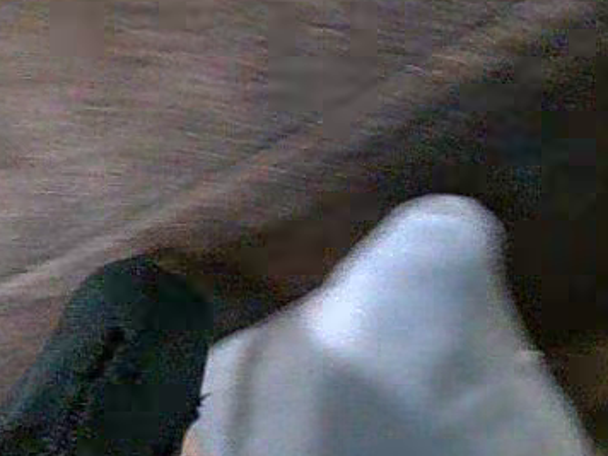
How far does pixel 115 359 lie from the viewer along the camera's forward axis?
0.243ft

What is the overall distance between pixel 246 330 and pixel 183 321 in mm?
29

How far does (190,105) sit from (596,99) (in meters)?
0.055

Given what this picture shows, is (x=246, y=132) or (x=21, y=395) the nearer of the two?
(x=21, y=395)

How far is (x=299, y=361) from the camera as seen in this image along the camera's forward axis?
0.340 feet

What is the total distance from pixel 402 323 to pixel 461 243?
0.58 inches

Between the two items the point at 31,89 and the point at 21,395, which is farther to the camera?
the point at 31,89

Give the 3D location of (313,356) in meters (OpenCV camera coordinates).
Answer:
(0.001, 0.019, 0.103)

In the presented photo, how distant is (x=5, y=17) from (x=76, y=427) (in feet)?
0.167

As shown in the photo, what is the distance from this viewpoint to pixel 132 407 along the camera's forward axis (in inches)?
2.91

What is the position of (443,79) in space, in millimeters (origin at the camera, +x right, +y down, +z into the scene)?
(18, -19, 89)

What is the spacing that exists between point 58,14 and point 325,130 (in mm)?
35

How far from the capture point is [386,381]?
0.102 metres

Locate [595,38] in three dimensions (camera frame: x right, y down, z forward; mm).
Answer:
(36, -24, 82)

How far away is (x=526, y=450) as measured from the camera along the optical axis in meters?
0.106

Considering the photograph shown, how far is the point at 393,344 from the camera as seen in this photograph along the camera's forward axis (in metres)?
0.101

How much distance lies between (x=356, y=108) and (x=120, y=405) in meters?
0.047

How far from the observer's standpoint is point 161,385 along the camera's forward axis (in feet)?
0.265

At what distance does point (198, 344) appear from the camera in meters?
0.094

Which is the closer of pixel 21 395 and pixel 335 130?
pixel 21 395

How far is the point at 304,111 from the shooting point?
92 millimetres
